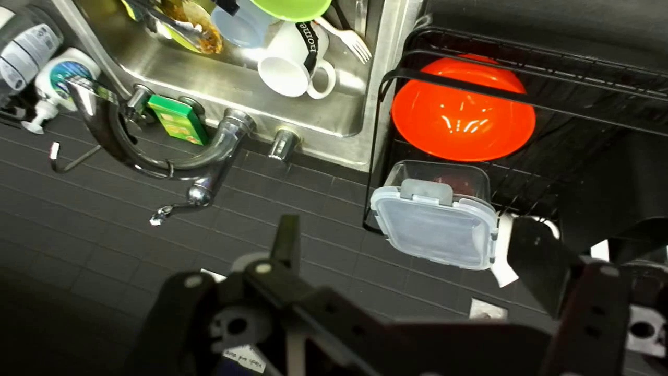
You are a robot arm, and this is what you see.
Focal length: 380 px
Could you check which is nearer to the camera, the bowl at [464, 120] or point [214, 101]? The bowl at [464, 120]
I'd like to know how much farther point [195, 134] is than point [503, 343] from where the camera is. 69.8 centimetres
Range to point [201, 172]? 64.4 centimetres
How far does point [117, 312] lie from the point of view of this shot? 69.0 centimetres
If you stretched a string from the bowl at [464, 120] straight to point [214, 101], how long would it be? 45.9 centimetres
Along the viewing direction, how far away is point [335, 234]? 75.1 centimetres
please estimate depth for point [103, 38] 66.9 centimetres
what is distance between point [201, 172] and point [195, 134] 17.4 centimetres
